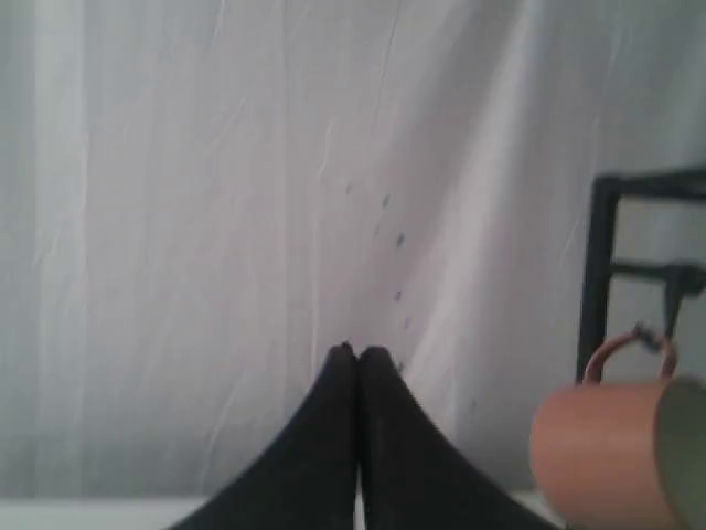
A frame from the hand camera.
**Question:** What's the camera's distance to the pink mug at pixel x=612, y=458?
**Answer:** Depth: 31.1 centimeters.

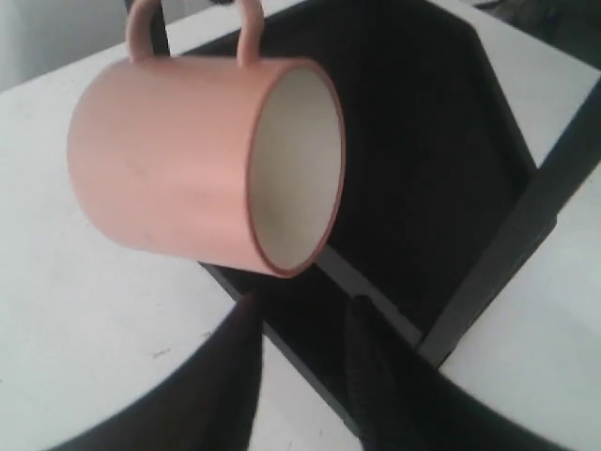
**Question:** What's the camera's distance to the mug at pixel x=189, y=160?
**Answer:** Depth: 16.0 centimeters.

